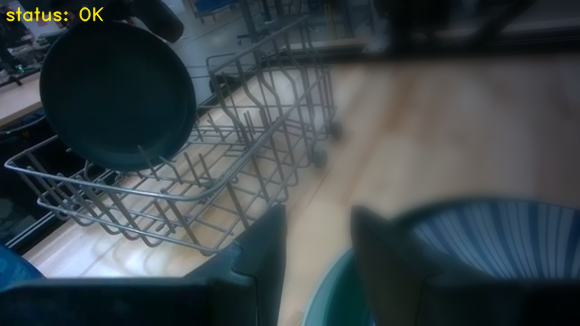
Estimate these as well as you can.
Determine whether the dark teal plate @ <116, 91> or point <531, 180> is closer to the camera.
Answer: Point <531, 180>.
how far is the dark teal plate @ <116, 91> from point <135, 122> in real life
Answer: 1.7 in.
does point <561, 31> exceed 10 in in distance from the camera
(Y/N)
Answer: Y.
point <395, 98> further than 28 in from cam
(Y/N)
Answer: N.
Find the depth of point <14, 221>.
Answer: 70.6 in.
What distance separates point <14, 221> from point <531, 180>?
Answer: 98.0 in.
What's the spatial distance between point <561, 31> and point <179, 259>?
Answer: 28.3 in.
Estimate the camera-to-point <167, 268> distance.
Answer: 13.1 in.
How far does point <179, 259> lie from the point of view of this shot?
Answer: 13.3 in.
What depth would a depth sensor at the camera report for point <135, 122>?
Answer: 14.8 in.
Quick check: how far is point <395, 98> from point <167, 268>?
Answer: 17.1 in.
